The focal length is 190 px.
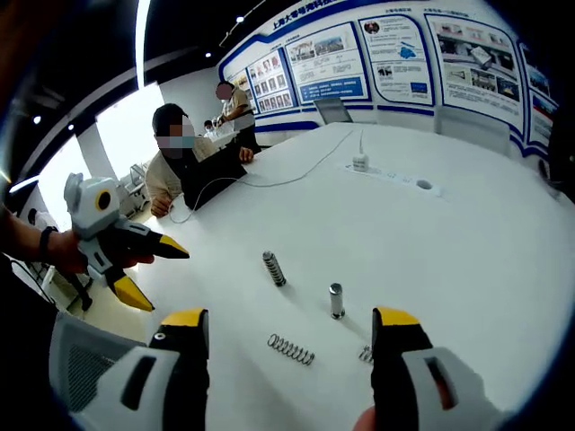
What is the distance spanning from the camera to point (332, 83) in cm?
188.4

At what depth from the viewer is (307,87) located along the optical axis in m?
2.183

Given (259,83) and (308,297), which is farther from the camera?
(259,83)

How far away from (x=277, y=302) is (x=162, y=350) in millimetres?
162

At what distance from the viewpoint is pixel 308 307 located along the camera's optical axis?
207 millimetres

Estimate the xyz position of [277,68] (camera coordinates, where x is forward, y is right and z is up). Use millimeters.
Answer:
(2273, -226, 2456)

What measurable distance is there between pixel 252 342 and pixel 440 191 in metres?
0.434

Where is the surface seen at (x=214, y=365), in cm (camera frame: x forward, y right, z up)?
(16.1, -9.0, -16.7)

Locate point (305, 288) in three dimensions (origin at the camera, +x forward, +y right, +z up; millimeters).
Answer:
(229, 18, -84)

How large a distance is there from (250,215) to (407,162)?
1.435ft

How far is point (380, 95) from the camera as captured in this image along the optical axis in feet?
5.140

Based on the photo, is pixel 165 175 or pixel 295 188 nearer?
pixel 295 188

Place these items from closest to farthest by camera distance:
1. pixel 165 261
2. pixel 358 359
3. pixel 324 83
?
pixel 358 359 → pixel 165 261 → pixel 324 83

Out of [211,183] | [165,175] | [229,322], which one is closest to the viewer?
[229,322]

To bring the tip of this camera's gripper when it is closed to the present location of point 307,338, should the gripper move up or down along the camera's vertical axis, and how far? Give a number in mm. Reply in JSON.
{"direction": "down", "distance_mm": 63}

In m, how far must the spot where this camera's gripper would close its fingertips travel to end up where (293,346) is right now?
0.081

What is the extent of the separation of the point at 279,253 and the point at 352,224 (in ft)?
0.422

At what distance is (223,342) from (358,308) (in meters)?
0.167

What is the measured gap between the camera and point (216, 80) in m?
3.423

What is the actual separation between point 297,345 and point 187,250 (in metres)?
0.301

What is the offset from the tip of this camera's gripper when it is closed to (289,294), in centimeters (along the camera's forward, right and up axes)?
(10.2, -0.6, -3.0)

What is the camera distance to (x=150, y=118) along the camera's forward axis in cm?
277.2

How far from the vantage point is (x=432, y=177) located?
1.161 feet

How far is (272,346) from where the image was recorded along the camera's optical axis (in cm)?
17.4

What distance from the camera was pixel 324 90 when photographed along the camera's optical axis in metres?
2.031

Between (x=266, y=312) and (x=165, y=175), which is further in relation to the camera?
(x=165, y=175)

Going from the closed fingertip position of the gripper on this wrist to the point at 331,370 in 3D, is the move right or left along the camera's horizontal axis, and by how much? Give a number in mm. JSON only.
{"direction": "right", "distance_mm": 36}
